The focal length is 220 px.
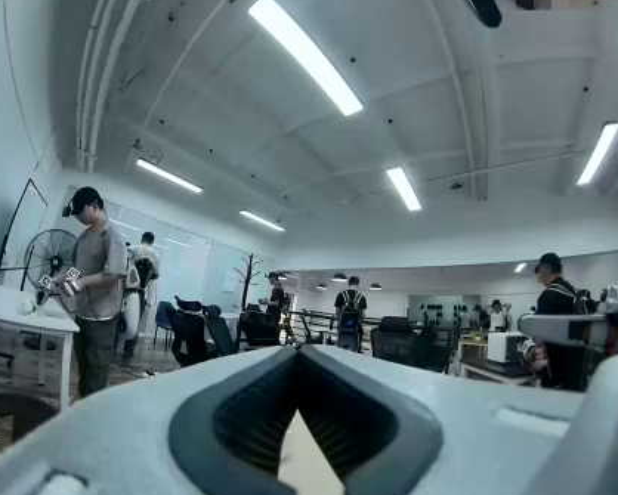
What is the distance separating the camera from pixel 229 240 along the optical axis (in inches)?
209.49

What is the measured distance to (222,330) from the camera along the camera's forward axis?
7.247ft

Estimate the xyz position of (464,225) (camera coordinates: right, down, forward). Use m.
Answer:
(3.131, -0.427, 3.996)

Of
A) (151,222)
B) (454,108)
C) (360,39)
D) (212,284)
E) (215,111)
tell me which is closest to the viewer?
(360,39)

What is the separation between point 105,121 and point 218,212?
9.989ft

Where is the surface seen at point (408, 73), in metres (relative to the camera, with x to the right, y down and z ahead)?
(1.145, -1.952, 2.016)

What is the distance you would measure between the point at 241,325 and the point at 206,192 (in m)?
3.571

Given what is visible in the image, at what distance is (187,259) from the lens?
4.501 metres

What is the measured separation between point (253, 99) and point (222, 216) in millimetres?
3103

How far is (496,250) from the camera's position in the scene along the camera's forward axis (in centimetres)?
356.3

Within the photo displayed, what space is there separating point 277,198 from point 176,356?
13.251ft

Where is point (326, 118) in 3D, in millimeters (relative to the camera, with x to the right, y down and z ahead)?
(260, -1873, 2975)

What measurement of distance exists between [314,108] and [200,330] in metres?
3.187

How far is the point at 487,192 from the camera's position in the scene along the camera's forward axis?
3660 mm

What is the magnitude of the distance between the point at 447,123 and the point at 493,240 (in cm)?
246.1

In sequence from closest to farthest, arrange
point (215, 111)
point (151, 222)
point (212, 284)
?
point (215, 111) < point (151, 222) < point (212, 284)

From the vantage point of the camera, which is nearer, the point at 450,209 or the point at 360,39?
the point at 360,39

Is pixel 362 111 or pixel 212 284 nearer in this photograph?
pixel 362 111

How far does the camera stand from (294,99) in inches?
106.16

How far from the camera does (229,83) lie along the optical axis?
2469 mm

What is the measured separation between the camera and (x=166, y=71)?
2.161 metres

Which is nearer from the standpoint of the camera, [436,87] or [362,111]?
[436,87]

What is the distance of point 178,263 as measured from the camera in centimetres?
433.7
